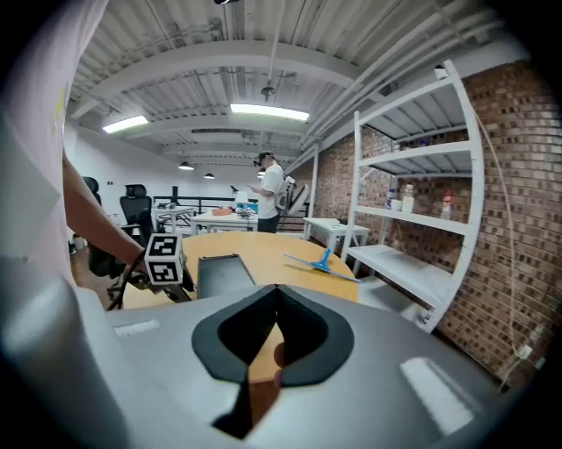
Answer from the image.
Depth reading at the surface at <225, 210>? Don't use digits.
One hundred fifty-seven centimetres
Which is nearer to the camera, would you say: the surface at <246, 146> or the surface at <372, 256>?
The surface at <372, 256>
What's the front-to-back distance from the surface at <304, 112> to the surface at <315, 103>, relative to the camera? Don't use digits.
Twenty-two centimetres
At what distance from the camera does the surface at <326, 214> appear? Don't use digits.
Two hundred forty-eight centimetres
